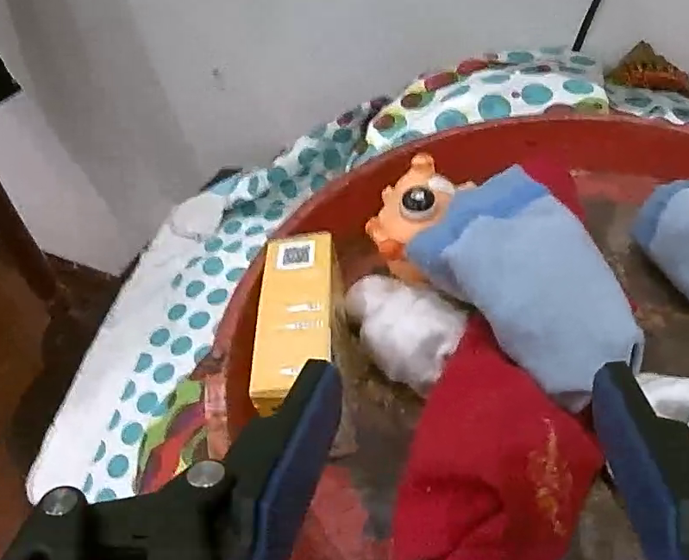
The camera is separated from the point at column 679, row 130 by 26.6 centimetres.
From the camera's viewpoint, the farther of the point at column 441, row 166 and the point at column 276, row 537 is the point at column 441, row 166.
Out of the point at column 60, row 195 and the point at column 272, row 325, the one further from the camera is the point at column 60, row 195.
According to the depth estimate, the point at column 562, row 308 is 17.0 centimetres from the camera.
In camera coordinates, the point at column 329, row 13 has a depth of 51.2 centimetres.
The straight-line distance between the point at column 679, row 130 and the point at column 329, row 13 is 38.4 centimetres.
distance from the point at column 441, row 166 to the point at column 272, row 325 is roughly 17.0 centimetres
